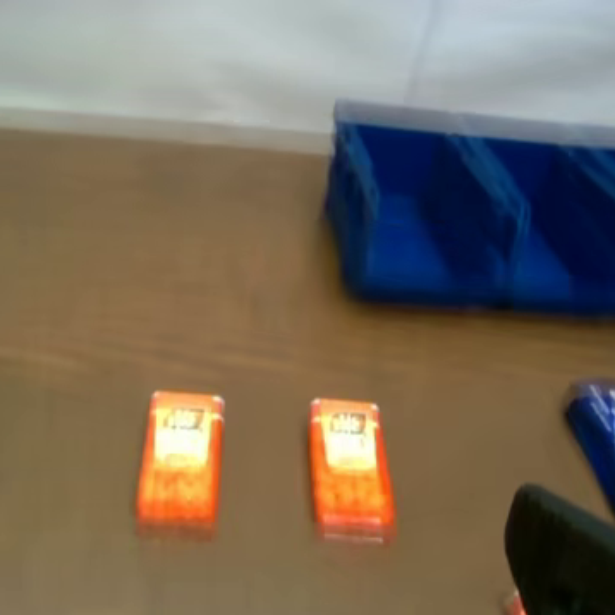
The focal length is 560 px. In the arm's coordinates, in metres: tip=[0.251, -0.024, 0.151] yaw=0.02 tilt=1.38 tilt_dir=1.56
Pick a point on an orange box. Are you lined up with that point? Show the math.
Orange box: pixel (351, 481)
Going straight down, the gripper lands: below the picture
Error right in the picture ~ 0.069 m
Error up in the picture ~ 0.113 m
Picture right, in the arm's axes = (cos(yaw), sin(yaw)) = (cos(0.02), sin(0.02)) = (1.000, 0.020)
Picture up, in the arm's axes = (-sin(yaw), cos(yaw)) = (-0.020, 1.000)
Move = error right * picture right + error up * picture up = 0.069 * (1.000, 0.020) + 0.113 * (-0.020, 1.000) = (0.067, 0.114) m
Goal = tip + move = (0.251, -0.024) + (0.067, 0.114) = (0.318, 0.090) m
Length of the move = sqrt(0.067**2 + 0.114**2) = 0.132 m
Lined up (within 0.02 m)? 0.132 >= 0.02, so no
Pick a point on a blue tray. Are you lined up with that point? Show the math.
Blue tray: pixel (435, 213)
Going straight down, the gripper lands: below the picture
Error right in the picture ~ 0.163 m
Error up in the picture ~ 0.369 m
Picture right, in the arm's axes = (cos(yaw), sin(yaw)) = (cos(0.02), sin(0.02)) = (1.000, 0.020)
Picture up, in the arm's axes = (-sin(yaw), cos(yaw)) = (-0.020, 1.000)
Move = error right * picture right + error up * picture up = 0.163 * (1.000, 0.020) + 0.369 * (-0.020, 1.000) = (0.156, 0.372) m
Goal = tip + move = (0.251, -0.024) + (0.156, 0.372) = (0.407, 0.348) m
Length of the move = sqrt(0.156**2 + 0.372**2) = 0.403 m
Lined up (within 0.02 m)? 0.403 >= 0.02, so no
